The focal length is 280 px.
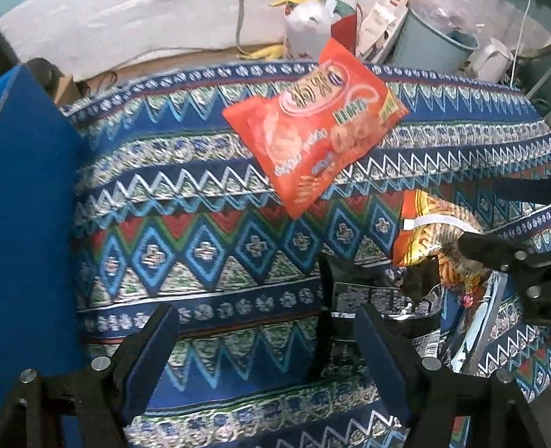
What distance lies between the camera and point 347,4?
54.4cm

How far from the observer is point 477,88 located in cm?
27.3

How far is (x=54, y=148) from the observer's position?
0.171 meters

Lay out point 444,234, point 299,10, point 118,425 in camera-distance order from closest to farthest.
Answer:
point 118,425 < point 444,234 < point 299,10

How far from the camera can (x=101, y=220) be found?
18.7cm

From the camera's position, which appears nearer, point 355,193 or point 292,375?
point 292,375

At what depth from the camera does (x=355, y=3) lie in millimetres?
525

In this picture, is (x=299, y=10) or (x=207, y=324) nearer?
(x=207, y=324)

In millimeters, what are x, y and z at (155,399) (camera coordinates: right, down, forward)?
(-77, 113, 141)

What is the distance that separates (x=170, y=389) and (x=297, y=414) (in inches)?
3.43

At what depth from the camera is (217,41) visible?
0.711 m

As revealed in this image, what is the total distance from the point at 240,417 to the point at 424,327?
0.447ft

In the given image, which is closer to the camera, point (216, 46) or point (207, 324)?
point (207, 324)

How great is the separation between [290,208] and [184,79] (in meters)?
0.157

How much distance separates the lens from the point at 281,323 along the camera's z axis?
18.4cm

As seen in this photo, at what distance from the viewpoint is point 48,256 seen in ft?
0.481

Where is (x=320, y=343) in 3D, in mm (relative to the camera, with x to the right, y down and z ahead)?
(29, 75, 163)

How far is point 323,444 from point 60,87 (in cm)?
100.3

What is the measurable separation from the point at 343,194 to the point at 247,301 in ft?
0.381

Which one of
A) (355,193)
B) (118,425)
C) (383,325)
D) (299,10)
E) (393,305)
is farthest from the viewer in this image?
(299,10)

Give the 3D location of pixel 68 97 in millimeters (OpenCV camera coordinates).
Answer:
(-625, -395, 615)

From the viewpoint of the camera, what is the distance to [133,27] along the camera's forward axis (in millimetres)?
576

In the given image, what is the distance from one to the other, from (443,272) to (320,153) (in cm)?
13.2
